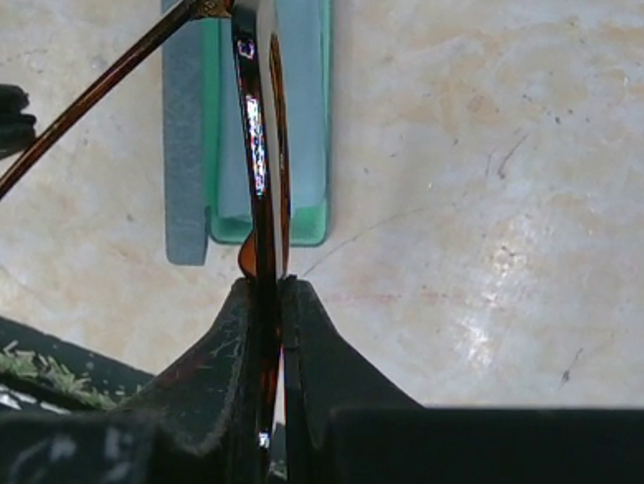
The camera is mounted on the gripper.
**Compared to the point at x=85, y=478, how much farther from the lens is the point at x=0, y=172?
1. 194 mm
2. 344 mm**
2

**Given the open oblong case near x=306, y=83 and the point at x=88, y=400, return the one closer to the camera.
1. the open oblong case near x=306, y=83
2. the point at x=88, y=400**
1

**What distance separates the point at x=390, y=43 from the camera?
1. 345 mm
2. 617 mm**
1

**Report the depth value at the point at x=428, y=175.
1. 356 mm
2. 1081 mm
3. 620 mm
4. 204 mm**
1

